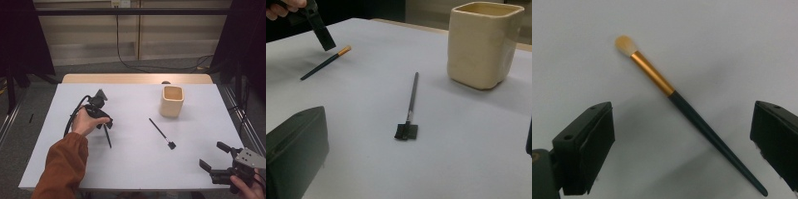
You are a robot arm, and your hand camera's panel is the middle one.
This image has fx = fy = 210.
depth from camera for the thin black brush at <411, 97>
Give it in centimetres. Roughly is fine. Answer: It's roughly 31 centimetres from the lens.
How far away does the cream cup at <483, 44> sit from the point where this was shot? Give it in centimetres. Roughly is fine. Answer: Close to 27 centimetres.
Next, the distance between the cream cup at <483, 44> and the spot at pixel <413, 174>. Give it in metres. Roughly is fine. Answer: Close to 0.19 metres.
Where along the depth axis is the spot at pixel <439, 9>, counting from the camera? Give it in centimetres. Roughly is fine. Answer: Around 161 centimetres.
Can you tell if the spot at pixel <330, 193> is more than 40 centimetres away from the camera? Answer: no
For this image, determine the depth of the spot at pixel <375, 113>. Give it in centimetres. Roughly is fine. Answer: Depth: 29 centimetres.
